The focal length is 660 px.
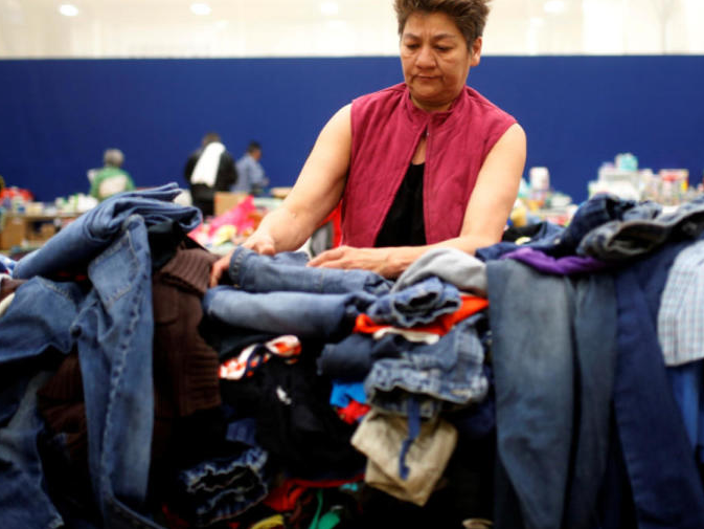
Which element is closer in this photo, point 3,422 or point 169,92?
point 3,422

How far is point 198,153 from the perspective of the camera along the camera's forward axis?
329 inches

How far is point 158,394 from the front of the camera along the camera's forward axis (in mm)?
1113

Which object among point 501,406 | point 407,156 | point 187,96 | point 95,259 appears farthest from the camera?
point 187,96

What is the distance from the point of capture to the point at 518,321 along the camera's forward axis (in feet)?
3.46

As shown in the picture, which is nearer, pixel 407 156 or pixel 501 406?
pixel 501 406

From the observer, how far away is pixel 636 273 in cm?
110

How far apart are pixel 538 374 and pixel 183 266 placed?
66 cm

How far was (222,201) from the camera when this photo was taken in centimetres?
632

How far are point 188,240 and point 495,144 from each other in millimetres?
846

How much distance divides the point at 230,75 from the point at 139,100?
4.25ft

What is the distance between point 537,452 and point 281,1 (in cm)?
919

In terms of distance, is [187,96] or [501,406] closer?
[501,406]

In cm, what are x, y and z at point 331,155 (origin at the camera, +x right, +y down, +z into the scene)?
(-6, -30, 180)

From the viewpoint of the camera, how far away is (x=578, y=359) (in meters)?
1.03

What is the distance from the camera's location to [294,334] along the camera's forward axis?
1153 mm

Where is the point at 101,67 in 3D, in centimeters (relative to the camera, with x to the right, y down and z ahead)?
(-338, -268, 916)

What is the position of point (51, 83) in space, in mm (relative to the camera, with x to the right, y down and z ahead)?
(-4067, -2467, 9233)

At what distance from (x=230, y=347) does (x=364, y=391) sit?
0.25m

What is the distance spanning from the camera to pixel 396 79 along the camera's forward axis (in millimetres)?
8570

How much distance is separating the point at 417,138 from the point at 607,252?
81 centimetres

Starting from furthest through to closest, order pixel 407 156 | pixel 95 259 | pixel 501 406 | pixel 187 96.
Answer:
pixel 187 96 → pixel 407 156 → pixel 95 259 → pixel 501 406

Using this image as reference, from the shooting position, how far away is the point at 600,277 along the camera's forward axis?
3.58 ft
